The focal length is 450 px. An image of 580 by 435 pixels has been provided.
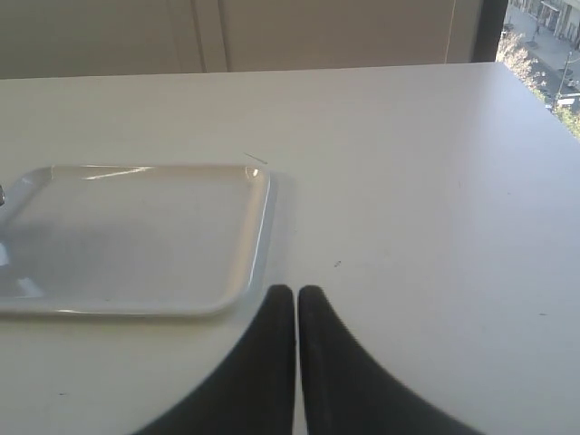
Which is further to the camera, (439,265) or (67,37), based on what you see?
(67,37)

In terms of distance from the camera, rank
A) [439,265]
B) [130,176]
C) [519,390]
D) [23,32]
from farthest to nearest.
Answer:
[23,32]
[130,176]
[439,265]
[519,390]

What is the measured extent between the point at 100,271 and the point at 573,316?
1.059ft

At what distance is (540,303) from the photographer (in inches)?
11.61

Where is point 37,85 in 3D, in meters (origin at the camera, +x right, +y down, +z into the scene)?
(-0.354, -0.157, 0.637)

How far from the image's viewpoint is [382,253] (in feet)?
1.10

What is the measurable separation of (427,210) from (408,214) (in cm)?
1.7

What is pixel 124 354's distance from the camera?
0.27 meters

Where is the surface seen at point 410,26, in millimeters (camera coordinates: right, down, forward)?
(195, -271, 717)

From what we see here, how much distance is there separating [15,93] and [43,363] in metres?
0.48

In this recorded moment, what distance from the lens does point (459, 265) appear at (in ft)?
1.06

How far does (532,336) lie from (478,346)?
35 mm

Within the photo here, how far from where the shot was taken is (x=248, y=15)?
0.71 metres

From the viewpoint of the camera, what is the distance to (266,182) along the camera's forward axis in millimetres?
418

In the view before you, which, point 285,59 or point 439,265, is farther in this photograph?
point 285,59

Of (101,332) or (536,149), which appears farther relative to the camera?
(536,149)

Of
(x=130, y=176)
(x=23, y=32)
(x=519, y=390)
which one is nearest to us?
(x=519, y=390)

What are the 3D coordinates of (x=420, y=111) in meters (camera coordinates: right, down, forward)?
(0.155, -0.100, 0.528)

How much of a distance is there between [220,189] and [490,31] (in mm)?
588

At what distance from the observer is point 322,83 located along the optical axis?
608 millimetres

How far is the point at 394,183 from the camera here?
1.344 ft

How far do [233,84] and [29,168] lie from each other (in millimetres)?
276

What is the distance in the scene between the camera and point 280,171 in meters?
0.43
